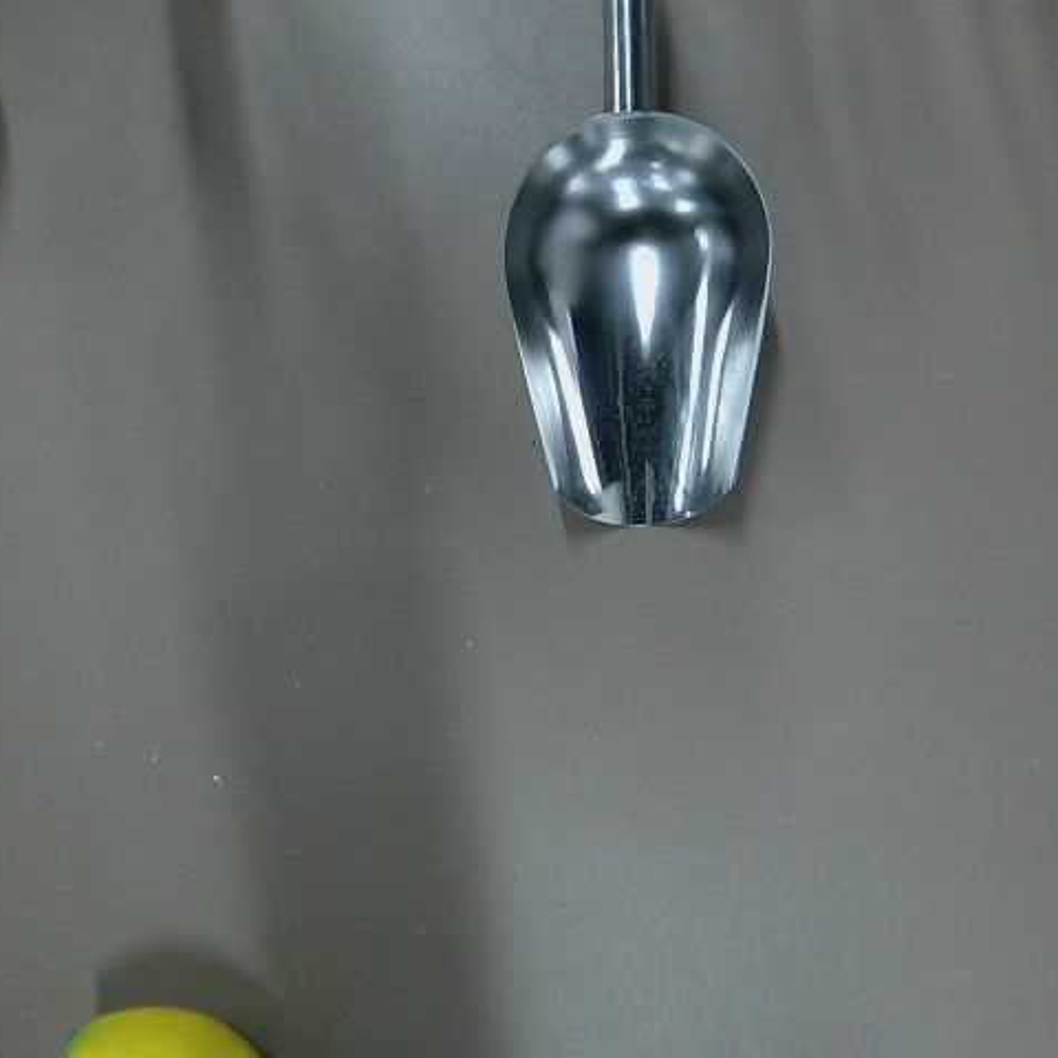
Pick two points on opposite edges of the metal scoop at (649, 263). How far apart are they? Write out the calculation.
Actual size ≈ 9.5 cm
Edge pixels: (505, 263), (770, 263)
Size in pixels = 770 − 505 = 265 px
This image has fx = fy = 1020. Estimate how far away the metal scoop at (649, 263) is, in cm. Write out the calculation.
Depth = focal length × actual size ÷ size in pixels = 1020 × 9.5 ÷ 265 = 36.6 cm
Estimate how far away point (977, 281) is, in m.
0.39
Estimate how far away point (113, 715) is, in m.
0.41
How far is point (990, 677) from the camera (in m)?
0.39
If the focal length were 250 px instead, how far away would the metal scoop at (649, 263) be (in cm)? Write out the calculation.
Depth = focal length × actual size ÷ size in pixels = 250 × 9.5 ÷ 265 = 9.0 cm
